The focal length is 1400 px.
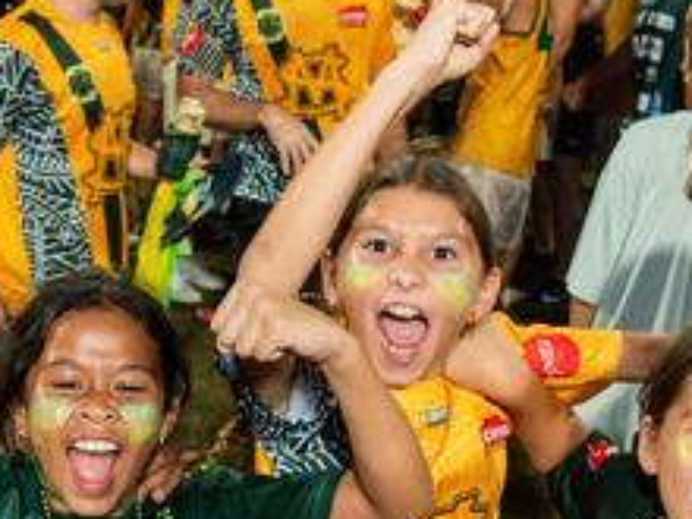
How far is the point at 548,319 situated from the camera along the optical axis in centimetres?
789

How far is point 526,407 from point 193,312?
15.2ft

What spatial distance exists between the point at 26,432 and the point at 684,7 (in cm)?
537

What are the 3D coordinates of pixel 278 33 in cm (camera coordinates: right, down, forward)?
(-26, -85, 531)

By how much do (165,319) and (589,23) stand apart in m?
6.59

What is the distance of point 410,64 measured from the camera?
258 cm

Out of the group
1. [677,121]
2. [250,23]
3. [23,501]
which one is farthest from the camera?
[250,23]

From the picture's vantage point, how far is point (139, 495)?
7.65 feet

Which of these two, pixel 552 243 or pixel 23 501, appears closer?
pixel 23 501

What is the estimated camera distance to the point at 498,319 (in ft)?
10.1

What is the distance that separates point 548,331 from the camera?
3.05 meters

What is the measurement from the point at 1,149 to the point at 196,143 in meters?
1.09

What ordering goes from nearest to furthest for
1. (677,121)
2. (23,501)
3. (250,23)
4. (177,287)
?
(23,501), (677,121), (250,23), (177,287)

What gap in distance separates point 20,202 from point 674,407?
7.92 feet

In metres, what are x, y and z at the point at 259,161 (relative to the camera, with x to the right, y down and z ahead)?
(-0.34, -0.38, 5.52)

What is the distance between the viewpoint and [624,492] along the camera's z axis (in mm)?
2685

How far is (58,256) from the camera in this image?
4345mm

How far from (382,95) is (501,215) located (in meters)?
4.30

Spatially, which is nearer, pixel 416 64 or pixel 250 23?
pixel 416 64

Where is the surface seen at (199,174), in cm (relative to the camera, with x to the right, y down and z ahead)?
(-56, -32, 531)

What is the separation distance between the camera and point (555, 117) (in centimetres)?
799

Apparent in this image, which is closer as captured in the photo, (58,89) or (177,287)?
(58,89)

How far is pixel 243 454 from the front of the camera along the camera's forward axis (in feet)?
18.6
